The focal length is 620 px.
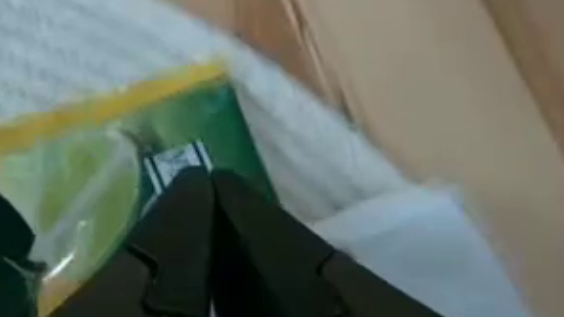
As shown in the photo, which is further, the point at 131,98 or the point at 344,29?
the point at 344,29

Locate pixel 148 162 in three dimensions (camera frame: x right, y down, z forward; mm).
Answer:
(-24, 1, 110)

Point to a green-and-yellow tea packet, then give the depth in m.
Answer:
(23, 204), 0.102 m

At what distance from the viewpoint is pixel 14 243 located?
10.0 cm

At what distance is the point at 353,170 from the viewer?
12.4 centimetres

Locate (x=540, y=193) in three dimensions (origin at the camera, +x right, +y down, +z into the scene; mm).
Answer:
(50, 6, 136)

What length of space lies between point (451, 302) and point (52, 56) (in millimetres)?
87

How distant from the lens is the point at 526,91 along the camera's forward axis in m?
0.142

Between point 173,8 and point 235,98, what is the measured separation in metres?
0.025

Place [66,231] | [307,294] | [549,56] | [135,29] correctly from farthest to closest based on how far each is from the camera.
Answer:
[549,56] > [135,29] > [66,231] > [307,294]

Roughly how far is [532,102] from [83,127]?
9.3 centimetres

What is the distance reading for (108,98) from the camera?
11.4 centimetres

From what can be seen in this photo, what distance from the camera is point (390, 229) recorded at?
0.121m

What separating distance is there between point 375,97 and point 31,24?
0.238 feet

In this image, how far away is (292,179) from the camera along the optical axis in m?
0.121

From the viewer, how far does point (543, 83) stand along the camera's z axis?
143 mm

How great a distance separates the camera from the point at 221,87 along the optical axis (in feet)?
0.399

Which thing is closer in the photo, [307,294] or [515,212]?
[307,294]
